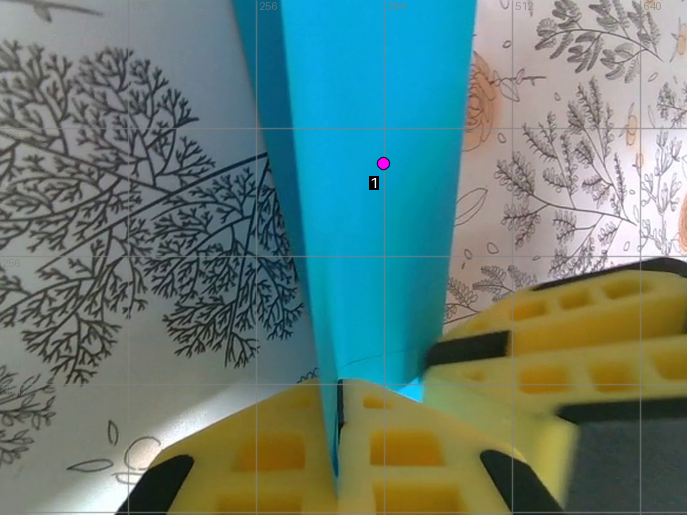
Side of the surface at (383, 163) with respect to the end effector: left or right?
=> right
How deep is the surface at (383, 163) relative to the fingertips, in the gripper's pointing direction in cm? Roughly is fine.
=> 4 cm
